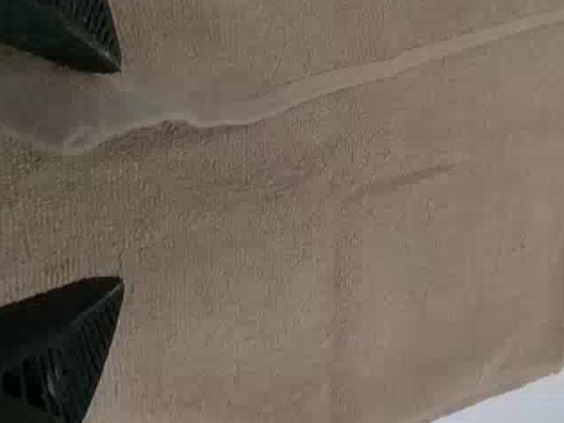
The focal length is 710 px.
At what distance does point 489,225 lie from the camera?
0.394 m

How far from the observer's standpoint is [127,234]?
0.290 meters

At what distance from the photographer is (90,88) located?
0.249 meters

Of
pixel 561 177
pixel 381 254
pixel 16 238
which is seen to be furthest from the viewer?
pixel 561 177

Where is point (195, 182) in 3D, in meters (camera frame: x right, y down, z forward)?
(-0.035, -0.012, 0.297)

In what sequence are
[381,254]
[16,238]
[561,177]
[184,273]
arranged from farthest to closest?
[561,177] > [381,254] > [184,273] > [16,238]

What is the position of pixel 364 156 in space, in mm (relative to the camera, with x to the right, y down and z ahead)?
(40, -27, 335)

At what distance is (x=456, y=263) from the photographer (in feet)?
1.277

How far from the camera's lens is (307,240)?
1.098 ft

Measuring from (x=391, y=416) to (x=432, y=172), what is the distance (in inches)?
5.74

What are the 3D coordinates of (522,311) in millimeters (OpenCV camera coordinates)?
(151, 64, 433)

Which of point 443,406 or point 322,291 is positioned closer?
point 322,291

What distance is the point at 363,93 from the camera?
32.2 centimetres

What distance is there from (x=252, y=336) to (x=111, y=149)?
115 mm

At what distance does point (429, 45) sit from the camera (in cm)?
33.1

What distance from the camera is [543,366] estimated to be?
1.531 ft

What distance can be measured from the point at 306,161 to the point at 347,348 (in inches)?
4.29

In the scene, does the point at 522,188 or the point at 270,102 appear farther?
the point at 522,188

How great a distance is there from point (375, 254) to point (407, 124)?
0.225 ft

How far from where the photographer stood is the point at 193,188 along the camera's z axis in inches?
11.69

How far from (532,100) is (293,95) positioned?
0.508ft

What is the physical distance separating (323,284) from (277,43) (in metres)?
0.121

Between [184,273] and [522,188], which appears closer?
[184,273]
